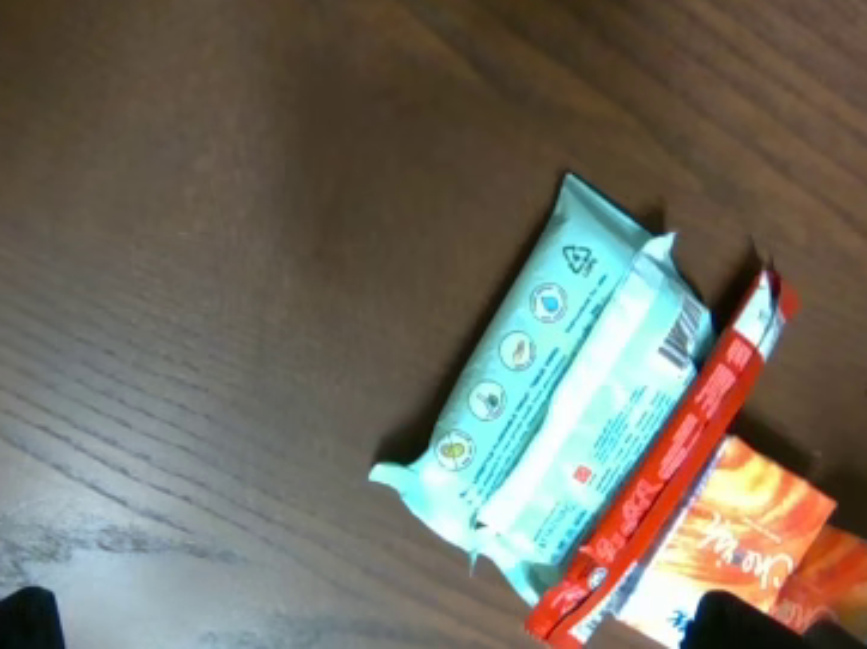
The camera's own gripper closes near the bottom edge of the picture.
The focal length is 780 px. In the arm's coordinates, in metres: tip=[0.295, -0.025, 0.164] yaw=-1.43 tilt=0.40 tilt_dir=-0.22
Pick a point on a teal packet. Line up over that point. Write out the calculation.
Teal packet: pixel (578, 377)
Where the gripper would land: (289, 414)
Offset right in the picture: about 0.092 m
Offset up in the picture: about 0.015 m
Picture right, in the arm's axes = (cos(yaw), sin(yaw)) = (cos(-1.43), sin(-1.43)) = (0.140, -0.990)
Picture up, in the arm's axes = (-sin(yaw), cos(yaw)) = (0.990, 0.140)
Move = offset right * picture right + offset up * picture up = 0.092 * (0.140, -0.990) + 0.015 * (0.990, 0.140) = (0.028, -0.089) m
Target = tip + move = (0.295, -0.025) + (0.028, -0.089) = (0.323, -0.114) m
Distance to move = sqrt(0.028^2 + (-0.089)^2) = 0.093 m
Lined up before moving (within 0.02 m)? 0.093 >= 0.02, so no
